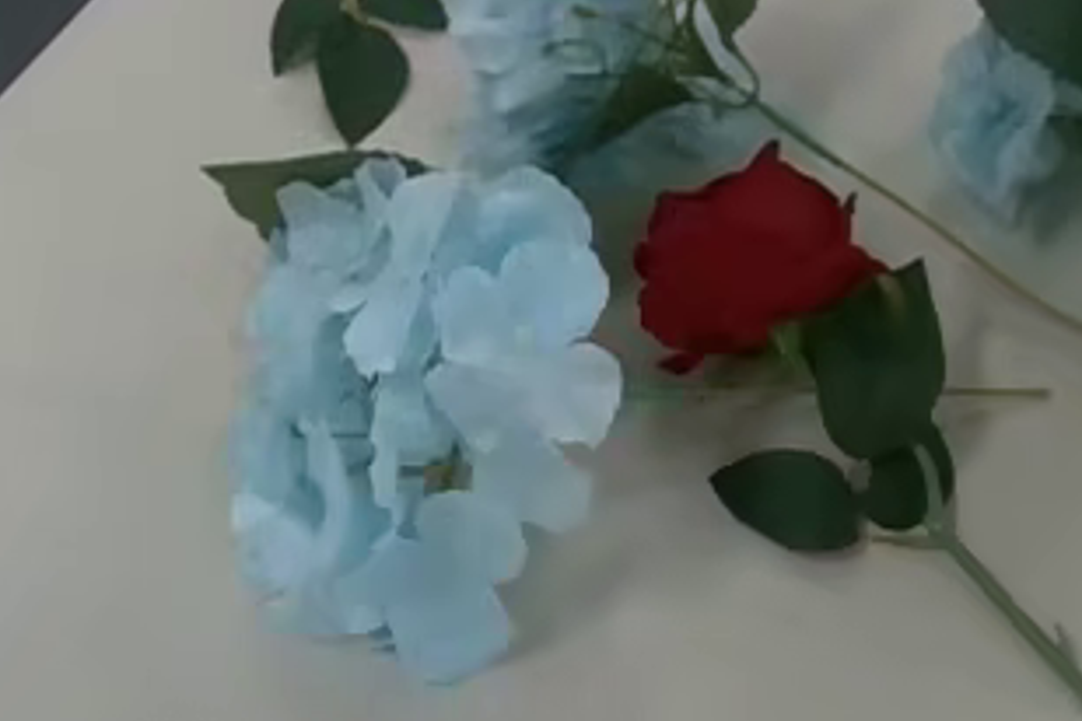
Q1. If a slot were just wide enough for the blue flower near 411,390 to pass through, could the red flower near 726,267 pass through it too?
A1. yes

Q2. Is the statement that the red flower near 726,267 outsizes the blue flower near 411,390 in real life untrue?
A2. yes

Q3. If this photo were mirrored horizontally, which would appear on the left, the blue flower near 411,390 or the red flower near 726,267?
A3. the red flower

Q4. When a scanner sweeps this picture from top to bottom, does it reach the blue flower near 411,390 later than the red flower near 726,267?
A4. yes

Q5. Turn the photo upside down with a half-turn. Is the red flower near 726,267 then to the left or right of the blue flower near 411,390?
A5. left

